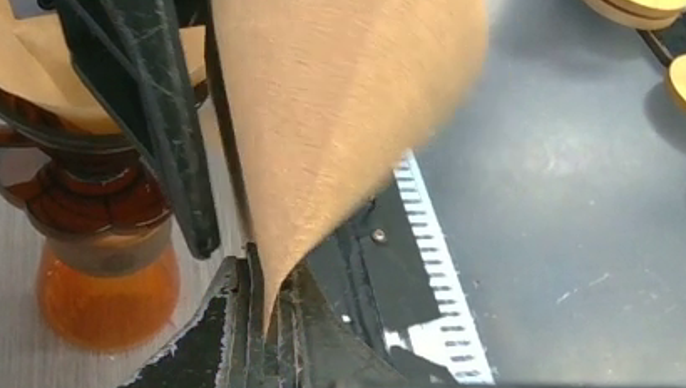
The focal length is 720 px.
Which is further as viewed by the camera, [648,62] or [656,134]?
[648,62]

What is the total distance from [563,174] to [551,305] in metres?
0.14

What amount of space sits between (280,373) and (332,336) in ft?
0.04

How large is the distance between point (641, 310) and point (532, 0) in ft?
1.21

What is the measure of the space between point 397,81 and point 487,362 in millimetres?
426

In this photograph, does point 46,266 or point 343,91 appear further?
point 46,266

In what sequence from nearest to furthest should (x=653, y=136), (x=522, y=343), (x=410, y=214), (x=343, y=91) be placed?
(x=343, y=91) → (x=522, y=343) → (x=410, y=214) → (x=653, y=136)

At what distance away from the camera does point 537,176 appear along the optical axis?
2.040ft

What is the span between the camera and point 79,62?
17.7 cm

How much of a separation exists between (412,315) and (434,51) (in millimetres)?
414

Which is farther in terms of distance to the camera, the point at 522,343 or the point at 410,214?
the point at 410,214

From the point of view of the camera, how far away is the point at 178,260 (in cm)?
46.8

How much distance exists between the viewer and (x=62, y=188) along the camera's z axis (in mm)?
319

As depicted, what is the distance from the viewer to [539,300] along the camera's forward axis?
21.39 inches

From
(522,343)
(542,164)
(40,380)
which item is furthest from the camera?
(542,164)

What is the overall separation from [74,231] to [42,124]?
0.07 meters

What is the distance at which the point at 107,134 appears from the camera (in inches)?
11.29

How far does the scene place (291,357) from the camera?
0.09 m

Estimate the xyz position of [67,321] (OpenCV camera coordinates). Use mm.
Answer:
(-167, 77, 424)

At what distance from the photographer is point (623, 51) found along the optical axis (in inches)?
30.23

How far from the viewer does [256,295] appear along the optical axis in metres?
0.12

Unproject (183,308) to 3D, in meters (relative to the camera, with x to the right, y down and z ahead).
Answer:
(-0.105, 0.075, 0.467)

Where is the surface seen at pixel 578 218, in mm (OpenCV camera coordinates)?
(189, 19, 604)
